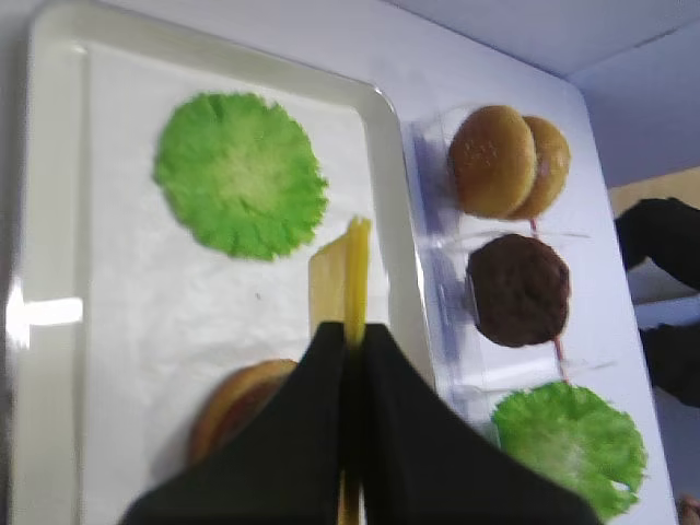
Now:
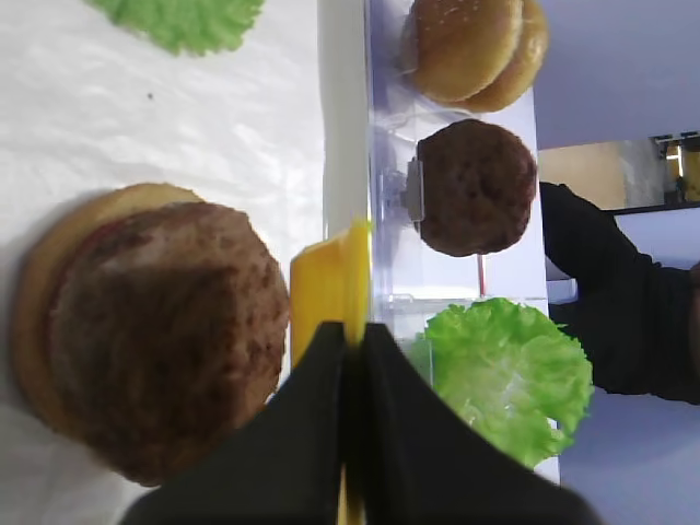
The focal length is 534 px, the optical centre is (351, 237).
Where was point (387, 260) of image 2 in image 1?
[455, 355]
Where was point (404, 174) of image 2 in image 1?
[462, 283]
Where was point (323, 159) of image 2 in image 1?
[387, 293]
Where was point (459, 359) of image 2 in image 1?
[526, 436]
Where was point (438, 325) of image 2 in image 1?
[504, 408]
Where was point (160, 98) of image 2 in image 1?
[264, 296]
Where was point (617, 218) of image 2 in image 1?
out of view
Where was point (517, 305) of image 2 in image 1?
[570, 387]
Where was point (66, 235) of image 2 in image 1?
[218, 411]
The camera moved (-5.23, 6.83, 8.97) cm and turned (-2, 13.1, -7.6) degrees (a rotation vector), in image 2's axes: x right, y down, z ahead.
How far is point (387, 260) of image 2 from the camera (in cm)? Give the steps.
Same point in image 1: (455, 355)
Lens distortion: small
With the camera's turn undone = (455, 355) rotated by (2, -13.1, 7.6) degrees = (317, 338)
Disparity in y = 338 - 260 = 78 px
Pixels from centre = 338 - 237 = 101 px
Depth = (focal length * move down - pixels from centre * move ahead) / disparity = (534 * 6.83 - 101 * 8.97) / 78 = (3647.22 - 905.97) / 78 = 2741.25 / 78 = 35.1 cm
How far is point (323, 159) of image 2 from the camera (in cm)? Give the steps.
Same point in image 1: (387, 293)
Lens distortion: small
With the camera's turn undone = (387, 293) rotated by (2, -13.1, 7.6) degrees = (258, 271)
Disparity in y = 271 - 159 = 112 px
Pixels from centre = 271 - 237 = 34 px
Depth = (focal length * move down - pixels from centre * move ahead) / disparity = (534 * 6.83 - 34 * 8.97) / 112 = (3647.22 - 304.98) / 112 = 3342.24 / 112 = 29.8 cm
